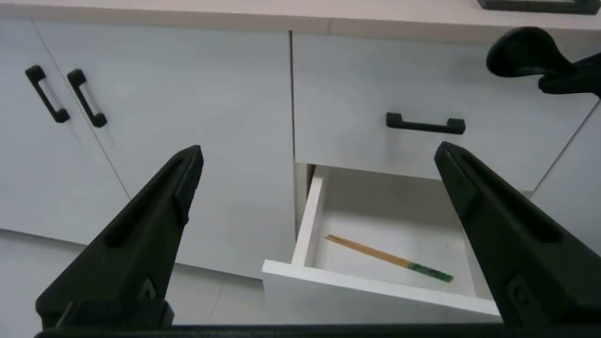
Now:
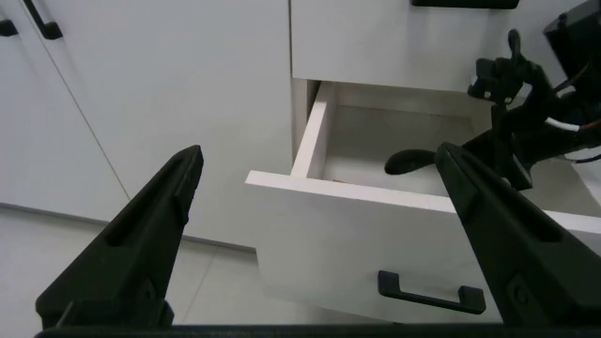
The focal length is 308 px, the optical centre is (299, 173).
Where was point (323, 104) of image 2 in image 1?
[320, 179]
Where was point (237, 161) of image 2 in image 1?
[248, 216]
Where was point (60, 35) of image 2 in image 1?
[105, 122]
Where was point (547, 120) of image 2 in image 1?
hidden
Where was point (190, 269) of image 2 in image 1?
[204, 296]
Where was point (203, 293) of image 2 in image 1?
[216, 317]
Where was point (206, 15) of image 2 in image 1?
[227, 118]
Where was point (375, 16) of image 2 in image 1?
[360, 127]
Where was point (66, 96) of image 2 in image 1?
[105, 162]
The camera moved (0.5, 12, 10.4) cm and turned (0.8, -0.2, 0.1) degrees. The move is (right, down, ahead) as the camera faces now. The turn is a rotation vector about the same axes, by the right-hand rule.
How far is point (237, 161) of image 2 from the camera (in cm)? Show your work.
In image 1: (248, 216)
Lens distortion: small
With the camera's turn undone = (248, 216) rotated by (-0.8, 0.2, -0.1) degrees = (249, 220)
Disparity in y = 220 - 161 = 59 px
Pixels from centre = 220 - 173 = 47 px
Depth = (focal length · move down - pixels from centre · move ahead) / disparity = (308 · 12 - 47 · 10.4) / 59 = (3696 - 488.8) / 59 = 3207.2 / 59 = 54.4 cm
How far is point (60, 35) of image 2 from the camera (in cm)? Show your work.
In image 1: (105, 122)
Lens distortion: small
With the camera's turn undone = (105, 122) rotated by (-0.8, 0.2, -0.1) degrees = (107, 127)
Disparity in y = 127 - 35 = 92 px
Pixels from centre = 127 - 173 = -46 px
Depth = (focal length · move down - pixels from centre · move ahead) / disparity = (308 · 12 - (-46) · 10.4) / 92 = (3696 - (-478.4)) / 92 = 4174.4 / 92 = 45.4 cm
